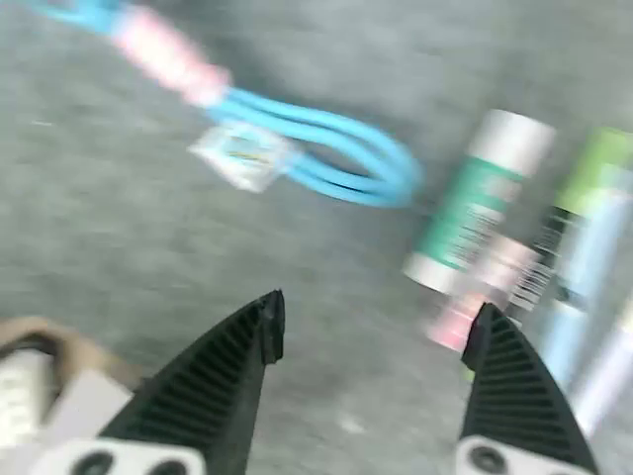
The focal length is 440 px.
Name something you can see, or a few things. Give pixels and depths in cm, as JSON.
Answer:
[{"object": "green pen", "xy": [593, 163], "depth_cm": 21.1}, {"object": "pale blue pen", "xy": [584, 261], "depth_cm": 22.7}, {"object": "cylindrical green-and-white glue stick", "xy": [470, 223], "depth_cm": 19.7}]

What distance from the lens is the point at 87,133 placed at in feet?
0.580

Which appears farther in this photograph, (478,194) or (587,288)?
(587,288)

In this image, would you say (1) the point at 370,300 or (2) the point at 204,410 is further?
(1) the point at 370,300

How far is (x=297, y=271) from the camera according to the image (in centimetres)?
20.6

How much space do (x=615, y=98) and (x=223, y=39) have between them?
0.175 m

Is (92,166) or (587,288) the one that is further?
(587,288)

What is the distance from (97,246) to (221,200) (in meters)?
0.056

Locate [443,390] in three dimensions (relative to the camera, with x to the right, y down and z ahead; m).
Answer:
(0.063, 0.081, 0.238)

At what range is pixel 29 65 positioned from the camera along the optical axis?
0.167m

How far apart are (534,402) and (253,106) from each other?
0.143 meters

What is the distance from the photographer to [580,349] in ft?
0.802

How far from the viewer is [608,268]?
0.231 meters

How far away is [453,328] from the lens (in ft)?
0.704

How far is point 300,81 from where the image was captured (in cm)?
18.3

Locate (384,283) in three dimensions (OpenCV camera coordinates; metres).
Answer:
(0.028, 0.022, 0.214)

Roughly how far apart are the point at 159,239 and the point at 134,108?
0.179 ft

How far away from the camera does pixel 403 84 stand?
0.189m
